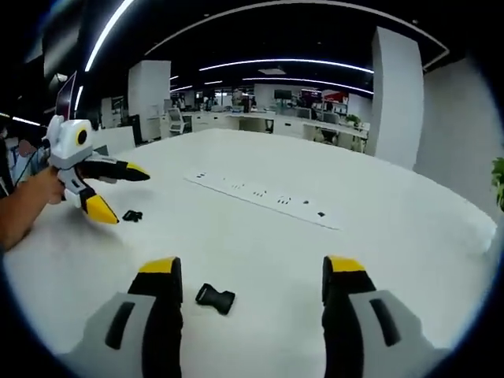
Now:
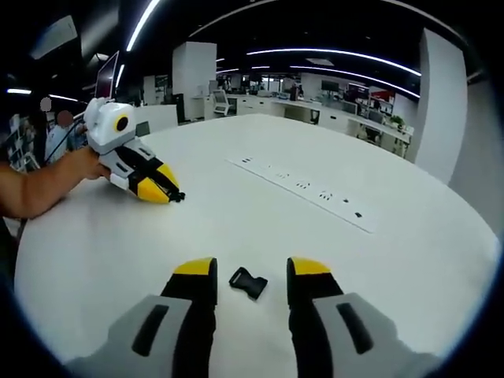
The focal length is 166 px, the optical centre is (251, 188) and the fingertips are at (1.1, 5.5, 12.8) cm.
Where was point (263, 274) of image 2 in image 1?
[229, 288]
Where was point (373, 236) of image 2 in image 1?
[340, 233]
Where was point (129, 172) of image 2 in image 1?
[81, 188]
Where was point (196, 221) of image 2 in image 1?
[156, 240]
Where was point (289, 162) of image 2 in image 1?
[244, 173]
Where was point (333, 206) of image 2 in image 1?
[293, 209]
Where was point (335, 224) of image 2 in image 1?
[298, 226]
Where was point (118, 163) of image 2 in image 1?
[73, 179]
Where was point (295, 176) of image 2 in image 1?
[251, 185]
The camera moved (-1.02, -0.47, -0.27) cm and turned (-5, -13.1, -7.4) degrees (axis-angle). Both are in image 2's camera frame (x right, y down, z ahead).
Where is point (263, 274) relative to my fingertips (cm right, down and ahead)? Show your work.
In image 1: (229, 288)
Lens distortion: too large to triangulate
Depth by eye ~ 13.6 cm
Right of the camera ~ 1.1 cm
Down from the camera ~ 7.9 cm
From the fingertips = (right, down, depth) - fingertips = (1.1, 7.9, 13.6) - (1.1, 5.5, 12.8) = (0.0, 2.4, 0.8) cm
Between the fingers? no
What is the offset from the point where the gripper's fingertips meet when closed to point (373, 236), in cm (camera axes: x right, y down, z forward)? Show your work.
In image 1: (340, 233)
Lens distortion: too large to triangulate
Depth by eye ~ 16.7 cm
Right of the camera ~ 16.1 cm
Down from the camera ~ 6.3 cm
From the fingertips = (right, down, depth) - fingertips = (16.1, 6.3, 16.7) - (1.1, 5.5, 12.8) = (15.0, 0.8, 3.9) cm
Between the fingers? no
